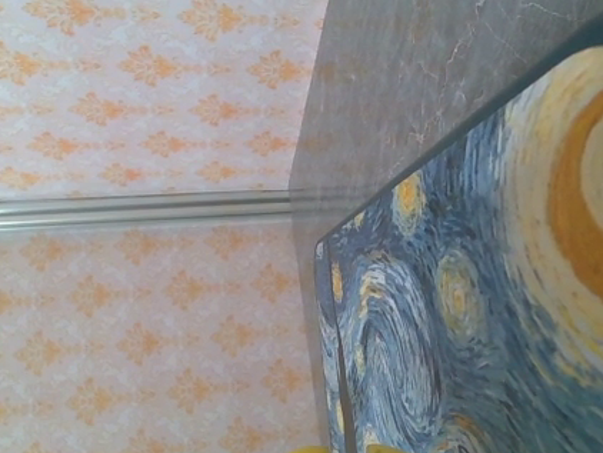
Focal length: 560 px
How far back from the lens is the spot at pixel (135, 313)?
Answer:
777 millimetres
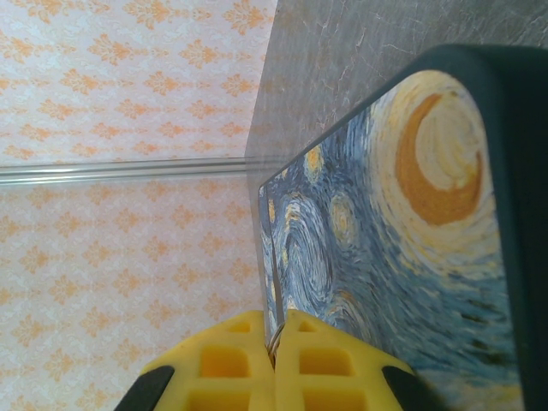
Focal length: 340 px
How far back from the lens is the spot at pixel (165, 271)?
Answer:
740 millimetres
